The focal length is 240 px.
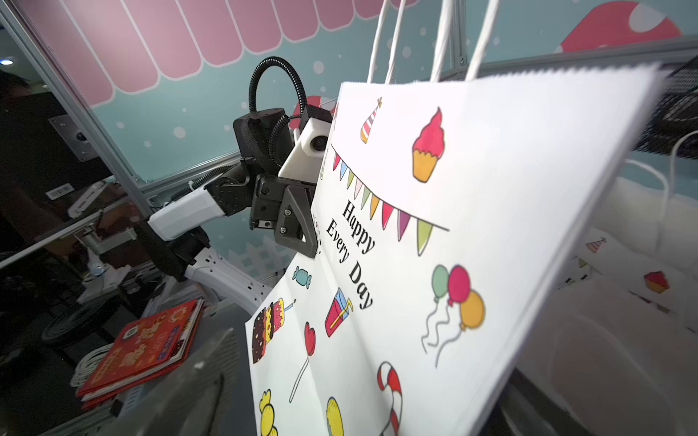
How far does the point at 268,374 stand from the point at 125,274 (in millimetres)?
1292

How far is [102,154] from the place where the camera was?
59.0 cm

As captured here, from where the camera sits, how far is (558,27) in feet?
1.753

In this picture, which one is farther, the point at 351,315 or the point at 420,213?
the point at 351,315

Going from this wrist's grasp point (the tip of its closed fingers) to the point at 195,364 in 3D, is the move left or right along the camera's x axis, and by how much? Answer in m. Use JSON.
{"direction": "left", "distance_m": 0.047}

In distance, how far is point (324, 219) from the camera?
20.8cm

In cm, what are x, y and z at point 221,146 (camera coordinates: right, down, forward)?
(-34.4, -17.0, 69.0)

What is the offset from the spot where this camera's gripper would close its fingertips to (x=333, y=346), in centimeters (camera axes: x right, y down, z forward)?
(-0.8, 3.2, 6.4)

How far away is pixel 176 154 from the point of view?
2.179 feet

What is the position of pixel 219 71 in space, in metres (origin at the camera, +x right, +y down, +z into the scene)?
(-0.319, -0.335, 0.626)

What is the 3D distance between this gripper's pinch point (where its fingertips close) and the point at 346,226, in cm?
7.9

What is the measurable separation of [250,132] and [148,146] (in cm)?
51.4

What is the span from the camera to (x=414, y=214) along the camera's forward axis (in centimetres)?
9.5

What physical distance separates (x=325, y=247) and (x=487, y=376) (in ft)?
0.495

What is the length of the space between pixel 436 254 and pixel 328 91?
0.731m

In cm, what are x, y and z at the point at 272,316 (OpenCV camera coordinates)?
(-7.9, 10.8, 26.9)

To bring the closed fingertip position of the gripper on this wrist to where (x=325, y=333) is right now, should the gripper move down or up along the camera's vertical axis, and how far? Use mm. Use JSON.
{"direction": "down", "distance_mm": 31}

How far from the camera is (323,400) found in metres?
0.156

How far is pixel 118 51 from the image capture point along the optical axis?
55.6 centimetres

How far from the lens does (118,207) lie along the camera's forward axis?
2.463 ft

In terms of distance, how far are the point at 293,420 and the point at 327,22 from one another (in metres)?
0.783

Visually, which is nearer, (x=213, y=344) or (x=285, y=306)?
(x=213, y=344)

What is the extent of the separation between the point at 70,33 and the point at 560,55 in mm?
1072

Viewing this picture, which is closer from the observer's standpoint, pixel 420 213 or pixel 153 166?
pixel 420 213

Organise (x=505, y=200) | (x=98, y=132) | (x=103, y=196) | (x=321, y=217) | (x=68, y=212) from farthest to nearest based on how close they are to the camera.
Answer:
(x=103, y=196) > (x=68, y=212) > (x=98, y=132) > (x=321, y=217) > (x=505, y=200)

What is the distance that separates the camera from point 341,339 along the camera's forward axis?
15.0cm

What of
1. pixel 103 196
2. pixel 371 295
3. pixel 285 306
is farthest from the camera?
pixel 103 196
